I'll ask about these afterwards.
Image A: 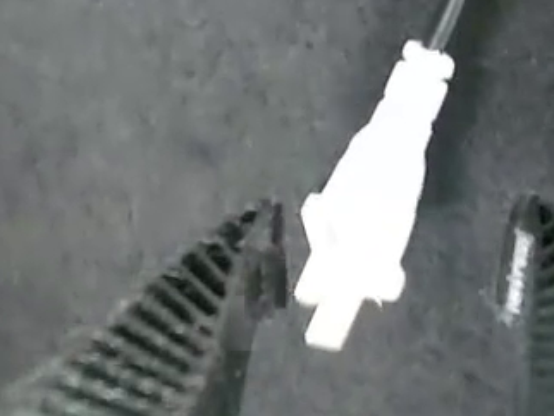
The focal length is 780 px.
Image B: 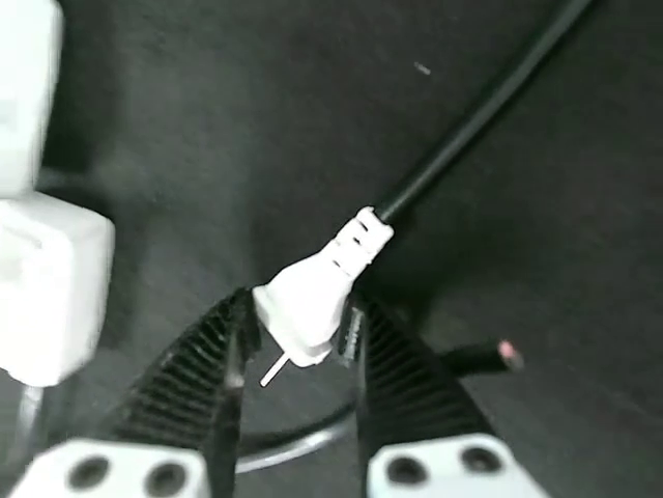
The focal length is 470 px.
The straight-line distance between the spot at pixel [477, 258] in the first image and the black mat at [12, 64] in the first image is 9.1 centimeters.
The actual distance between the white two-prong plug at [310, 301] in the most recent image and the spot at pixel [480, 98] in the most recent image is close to 5.8 centimeters.
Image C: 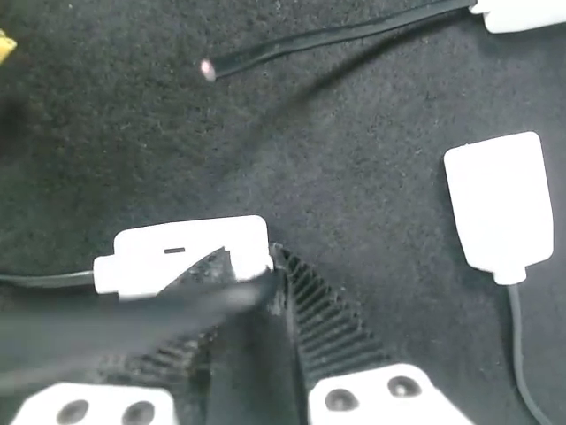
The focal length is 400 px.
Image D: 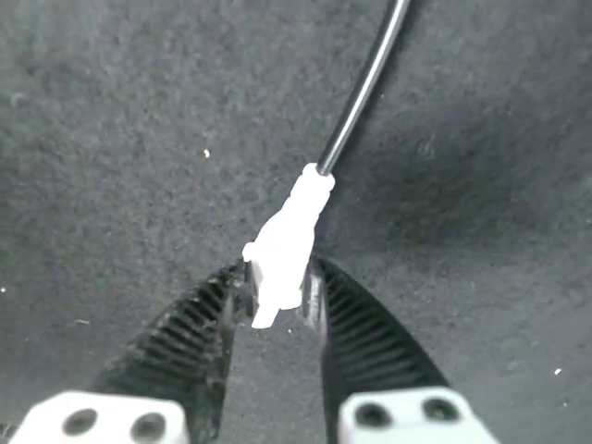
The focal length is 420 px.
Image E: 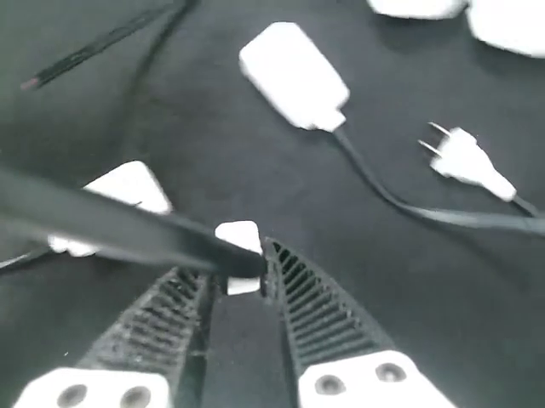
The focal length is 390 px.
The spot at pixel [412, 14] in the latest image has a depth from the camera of 21.4 centimeters.
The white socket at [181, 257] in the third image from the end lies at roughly 12.6 centimeters from the camera.
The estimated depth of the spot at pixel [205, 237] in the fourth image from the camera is 12.8 centimeters.
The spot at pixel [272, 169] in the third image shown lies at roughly 14.9 centimeters from the camera.
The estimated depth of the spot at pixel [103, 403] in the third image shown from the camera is 7.2 centimeters.
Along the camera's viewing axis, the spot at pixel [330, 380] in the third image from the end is 7.9 centimeters out.
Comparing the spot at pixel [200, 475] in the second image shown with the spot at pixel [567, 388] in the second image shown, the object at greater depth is the spot at pixel [567, 388] in the second image shown.
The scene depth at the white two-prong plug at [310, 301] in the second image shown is 11.1 centimeters.
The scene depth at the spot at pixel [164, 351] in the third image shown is 8.7 centimeters.
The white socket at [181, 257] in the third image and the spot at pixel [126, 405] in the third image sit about 5.8 centimeters from each other.
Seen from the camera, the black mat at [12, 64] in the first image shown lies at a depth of 14.4 centimeters.
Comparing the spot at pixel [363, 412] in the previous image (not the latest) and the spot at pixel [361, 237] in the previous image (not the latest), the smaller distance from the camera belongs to the spot at pixel [363, 412] in the previous image (not the latest).
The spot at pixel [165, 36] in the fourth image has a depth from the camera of 9.5 centimeters.
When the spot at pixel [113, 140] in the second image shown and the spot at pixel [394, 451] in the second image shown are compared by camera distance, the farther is the spot at pixel [113, 140] in the second image shown.
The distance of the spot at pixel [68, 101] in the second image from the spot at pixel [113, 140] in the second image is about 1.4 centimeters.
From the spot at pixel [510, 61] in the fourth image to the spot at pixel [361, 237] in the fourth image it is 5.9 centimeters.
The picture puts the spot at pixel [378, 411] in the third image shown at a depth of 7.3 centimeters.
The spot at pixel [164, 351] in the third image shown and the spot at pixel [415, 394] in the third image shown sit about 5.2 centimeters from each other.
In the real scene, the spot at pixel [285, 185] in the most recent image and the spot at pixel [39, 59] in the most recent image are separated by 15.3 centimeters, point to point.
